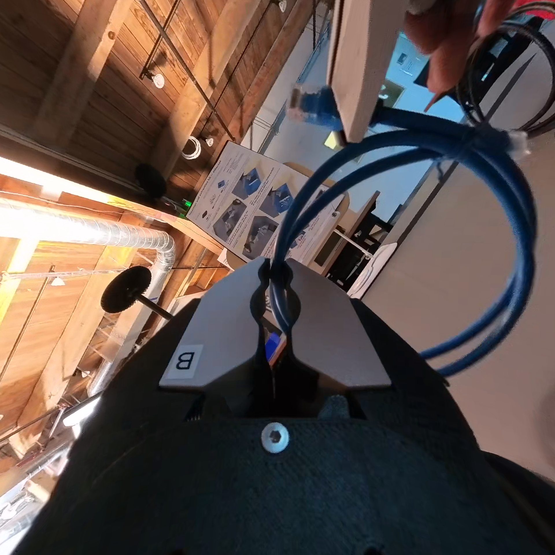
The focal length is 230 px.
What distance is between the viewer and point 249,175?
2.264 feet

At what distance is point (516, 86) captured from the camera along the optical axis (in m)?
0.446

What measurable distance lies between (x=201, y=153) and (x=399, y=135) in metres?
4.615

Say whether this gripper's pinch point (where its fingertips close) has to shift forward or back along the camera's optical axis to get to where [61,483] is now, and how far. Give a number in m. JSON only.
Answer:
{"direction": "back", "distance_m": 0.097}

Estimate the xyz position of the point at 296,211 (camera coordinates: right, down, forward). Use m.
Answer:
(0.009, -0.031, 0.108)

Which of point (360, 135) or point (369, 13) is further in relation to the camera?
point (360, 135)

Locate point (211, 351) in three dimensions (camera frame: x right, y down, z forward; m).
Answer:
(-0.021, 0.023, 0.073)

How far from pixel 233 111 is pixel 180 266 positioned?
122.06 inches

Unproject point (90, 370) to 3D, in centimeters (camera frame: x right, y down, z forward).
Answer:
(-350.5, 174.6, 437.4)

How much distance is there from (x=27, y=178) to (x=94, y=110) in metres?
1.555

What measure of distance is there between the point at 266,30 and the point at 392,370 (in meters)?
5.312

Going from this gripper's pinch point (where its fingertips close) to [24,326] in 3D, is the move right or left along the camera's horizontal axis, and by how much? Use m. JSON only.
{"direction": "left", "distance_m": 3.164}

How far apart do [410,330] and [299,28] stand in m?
5.668

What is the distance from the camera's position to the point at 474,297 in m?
0.211

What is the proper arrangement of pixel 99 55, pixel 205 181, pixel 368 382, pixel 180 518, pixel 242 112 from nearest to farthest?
pixel 180 518, pixel 368 382, pixel 205 181, pixel 99 55, pixel 242 112

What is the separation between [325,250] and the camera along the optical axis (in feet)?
8.508

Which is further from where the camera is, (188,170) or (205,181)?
(188,170)

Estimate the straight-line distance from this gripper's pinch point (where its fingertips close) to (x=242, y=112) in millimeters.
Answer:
5021

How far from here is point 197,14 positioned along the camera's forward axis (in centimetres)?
263.9

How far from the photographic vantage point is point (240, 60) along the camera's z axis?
11.750 ft

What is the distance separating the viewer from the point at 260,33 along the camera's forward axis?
3617 millimetres

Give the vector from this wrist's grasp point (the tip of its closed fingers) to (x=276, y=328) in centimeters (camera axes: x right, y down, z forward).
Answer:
(-0.7, 52.4, 219.0)

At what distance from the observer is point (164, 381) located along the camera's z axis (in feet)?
0.211

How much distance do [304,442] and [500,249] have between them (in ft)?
0.885

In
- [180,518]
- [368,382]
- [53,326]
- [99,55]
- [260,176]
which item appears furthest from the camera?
[53,326]

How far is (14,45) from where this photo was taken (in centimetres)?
165.8

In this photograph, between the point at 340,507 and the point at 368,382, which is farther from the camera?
the point at 368,382
